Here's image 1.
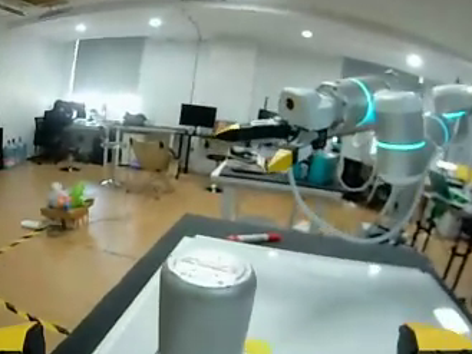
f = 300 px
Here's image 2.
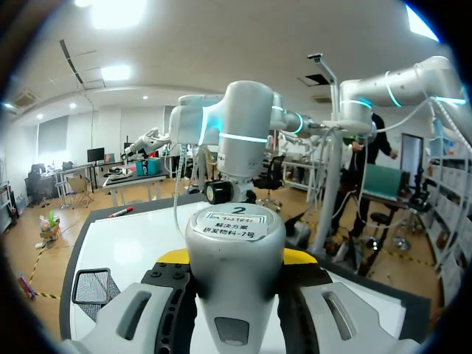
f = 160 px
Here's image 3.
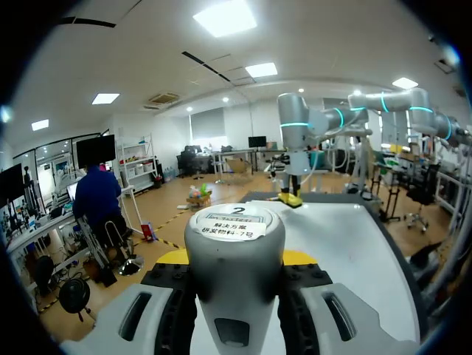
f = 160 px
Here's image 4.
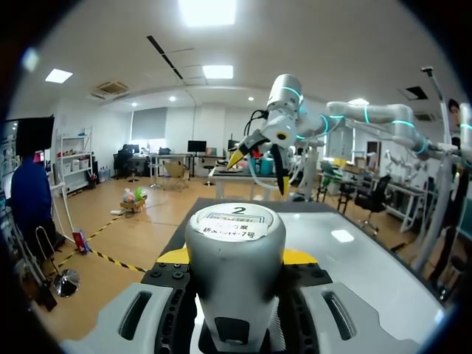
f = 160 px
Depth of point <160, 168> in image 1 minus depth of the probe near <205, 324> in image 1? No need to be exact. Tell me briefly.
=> 343 centimetres, approximately.
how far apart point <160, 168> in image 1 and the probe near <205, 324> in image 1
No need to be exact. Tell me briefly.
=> 354 centimetres or so.
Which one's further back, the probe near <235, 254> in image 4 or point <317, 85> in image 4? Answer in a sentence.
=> My answer is point <317, 85> in image 4.
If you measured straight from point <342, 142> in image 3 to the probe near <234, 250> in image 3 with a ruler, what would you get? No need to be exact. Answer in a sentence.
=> I get 513 centimetres.
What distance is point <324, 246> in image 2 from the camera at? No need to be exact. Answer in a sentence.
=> That's 109 centimetres.
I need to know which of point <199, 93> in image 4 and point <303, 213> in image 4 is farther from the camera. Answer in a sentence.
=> The farther one is point <199, 93> in image 4.
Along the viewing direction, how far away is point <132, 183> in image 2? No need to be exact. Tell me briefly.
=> Maybe 125 centimetres.
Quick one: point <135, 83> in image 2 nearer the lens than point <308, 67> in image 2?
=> no
